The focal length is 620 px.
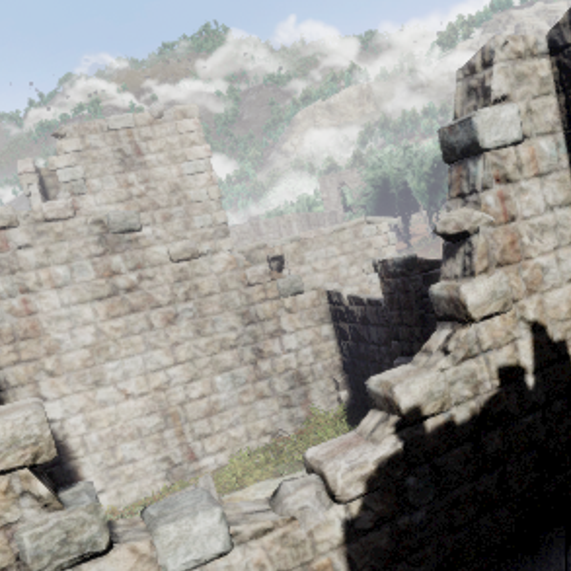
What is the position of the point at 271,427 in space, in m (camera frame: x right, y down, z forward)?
(-0.28, 3.69, 15.95)

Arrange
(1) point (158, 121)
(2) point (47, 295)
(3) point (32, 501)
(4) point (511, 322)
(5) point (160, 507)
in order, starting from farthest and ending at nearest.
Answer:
(1) point (158, 121) > (2) point (47, 295) > (4) point (511, 322) > (5) point (160, 507) > (3) point (32, 501)

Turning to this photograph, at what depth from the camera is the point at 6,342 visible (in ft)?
46.6

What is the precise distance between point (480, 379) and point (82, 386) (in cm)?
1011

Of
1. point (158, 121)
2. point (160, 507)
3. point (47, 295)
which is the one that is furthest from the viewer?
point (158, 121)

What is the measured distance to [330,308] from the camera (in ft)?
54.6

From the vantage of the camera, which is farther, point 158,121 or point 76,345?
point 158,121

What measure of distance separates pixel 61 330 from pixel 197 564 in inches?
378

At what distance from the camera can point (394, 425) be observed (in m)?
6.80

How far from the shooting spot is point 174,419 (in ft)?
49.8

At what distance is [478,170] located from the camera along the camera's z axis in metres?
7.49

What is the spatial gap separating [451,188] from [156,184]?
1367 cm

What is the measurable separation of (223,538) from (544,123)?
622 centimetres

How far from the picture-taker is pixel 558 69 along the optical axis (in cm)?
772

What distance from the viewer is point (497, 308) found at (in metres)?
7.32

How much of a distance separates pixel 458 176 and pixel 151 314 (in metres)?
9.26

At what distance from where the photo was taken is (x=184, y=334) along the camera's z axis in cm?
1537

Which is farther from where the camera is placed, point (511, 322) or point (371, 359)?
point (371, 359)

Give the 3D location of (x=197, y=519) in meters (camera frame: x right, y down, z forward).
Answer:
(-0.81, 2.26, 5.98)

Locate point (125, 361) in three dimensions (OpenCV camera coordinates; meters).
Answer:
(-3.60, 1.81, 14.90)

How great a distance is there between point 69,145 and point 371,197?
4661cm

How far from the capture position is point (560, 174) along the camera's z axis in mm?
7801

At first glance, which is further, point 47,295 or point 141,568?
point 47,295
